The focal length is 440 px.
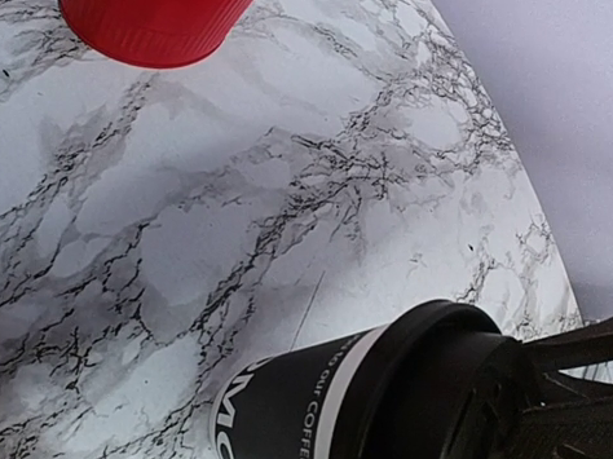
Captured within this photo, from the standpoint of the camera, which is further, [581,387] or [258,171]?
[258,171]

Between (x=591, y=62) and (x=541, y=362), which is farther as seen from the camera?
(x=591, y=62)

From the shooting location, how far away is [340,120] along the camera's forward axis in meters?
0.284

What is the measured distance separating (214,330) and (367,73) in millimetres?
226

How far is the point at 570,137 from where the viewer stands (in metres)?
0.446

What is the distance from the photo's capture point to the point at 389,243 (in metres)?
0.279

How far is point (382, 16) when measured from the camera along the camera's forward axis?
0.361 m

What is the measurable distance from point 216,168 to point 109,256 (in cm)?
7.2

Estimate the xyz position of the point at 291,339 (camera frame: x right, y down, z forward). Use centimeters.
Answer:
(-0.7, 5.6, 21.7)

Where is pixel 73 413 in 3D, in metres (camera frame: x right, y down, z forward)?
(-0.093, 0.072, 0.147)

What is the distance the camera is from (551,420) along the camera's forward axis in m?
0.099

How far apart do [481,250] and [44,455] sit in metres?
0.337

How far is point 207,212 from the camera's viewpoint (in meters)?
0.209

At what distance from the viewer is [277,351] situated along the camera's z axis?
211 mm

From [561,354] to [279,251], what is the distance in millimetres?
146

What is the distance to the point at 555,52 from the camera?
424 mm

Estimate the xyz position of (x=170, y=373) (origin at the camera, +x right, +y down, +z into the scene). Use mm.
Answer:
(-59, 62, 176)

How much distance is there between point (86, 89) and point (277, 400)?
0.167 meters

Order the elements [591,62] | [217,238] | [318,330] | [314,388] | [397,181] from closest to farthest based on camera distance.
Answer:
[314,388] → [217,238] → [318,330] → [397,181] → [591,62]

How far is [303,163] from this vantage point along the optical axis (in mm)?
254

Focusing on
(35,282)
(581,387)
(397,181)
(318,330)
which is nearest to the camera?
(581,387)

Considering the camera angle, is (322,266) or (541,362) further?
(322,266)

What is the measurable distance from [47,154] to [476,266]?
0.309 metres
